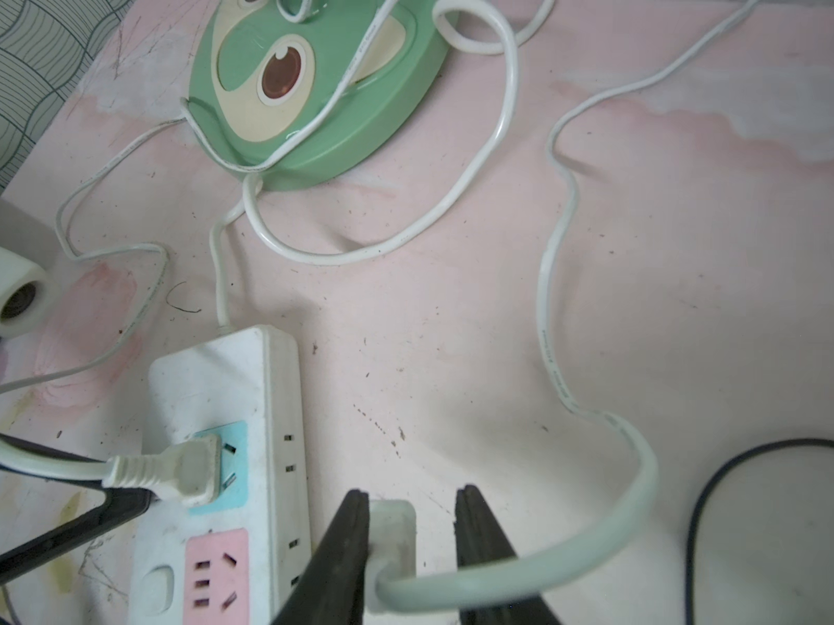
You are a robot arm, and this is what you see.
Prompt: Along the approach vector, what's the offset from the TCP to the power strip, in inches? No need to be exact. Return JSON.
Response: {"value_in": 1}

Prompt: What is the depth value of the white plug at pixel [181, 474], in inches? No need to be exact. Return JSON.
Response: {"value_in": 6}

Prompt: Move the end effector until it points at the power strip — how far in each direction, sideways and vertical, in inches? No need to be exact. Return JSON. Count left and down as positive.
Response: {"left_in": 3, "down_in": 3}

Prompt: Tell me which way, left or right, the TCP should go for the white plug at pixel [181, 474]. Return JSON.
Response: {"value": "left"}

